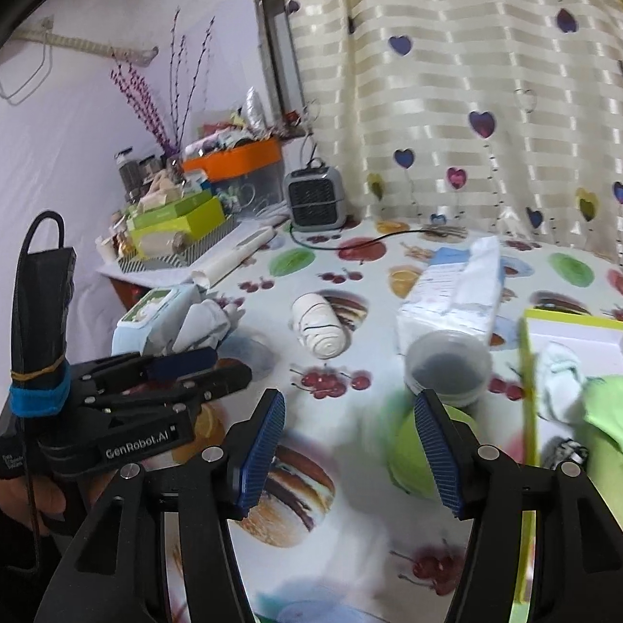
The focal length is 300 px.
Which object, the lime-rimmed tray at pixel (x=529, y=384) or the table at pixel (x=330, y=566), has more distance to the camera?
the lime-rimmed tray
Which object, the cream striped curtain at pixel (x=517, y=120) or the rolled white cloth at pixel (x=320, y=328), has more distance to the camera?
the cream striped curtain
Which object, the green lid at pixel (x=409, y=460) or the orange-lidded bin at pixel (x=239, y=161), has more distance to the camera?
the orange-lidded bin
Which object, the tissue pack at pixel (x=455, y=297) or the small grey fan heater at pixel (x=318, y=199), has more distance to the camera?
the small grey fan heater
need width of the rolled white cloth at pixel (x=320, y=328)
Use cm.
4.7 cm
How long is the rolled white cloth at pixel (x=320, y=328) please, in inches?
3.1 in
